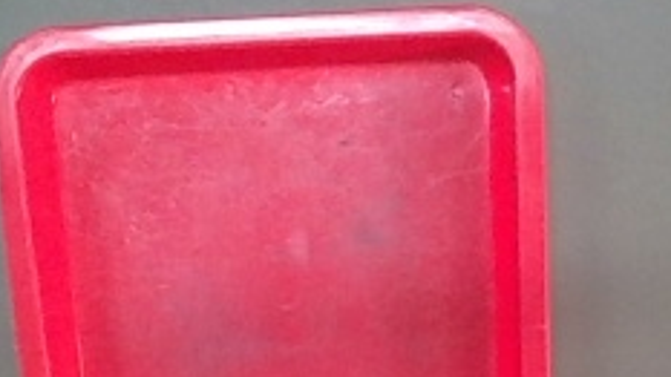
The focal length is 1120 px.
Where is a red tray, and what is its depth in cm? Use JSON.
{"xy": [277, 220], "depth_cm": 56.9}
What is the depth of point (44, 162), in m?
0.550
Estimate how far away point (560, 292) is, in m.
0.583
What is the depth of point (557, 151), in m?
0.567
